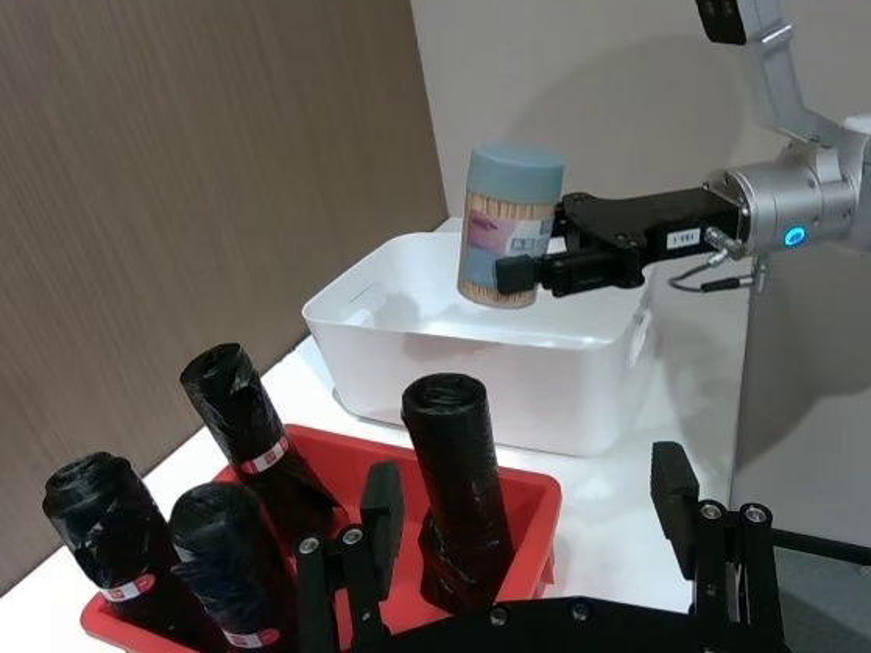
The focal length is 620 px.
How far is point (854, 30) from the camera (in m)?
0.731
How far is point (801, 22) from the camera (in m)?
0.746
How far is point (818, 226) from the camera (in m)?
0.368
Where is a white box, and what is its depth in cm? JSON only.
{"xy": [563, 365], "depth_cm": 46.5}
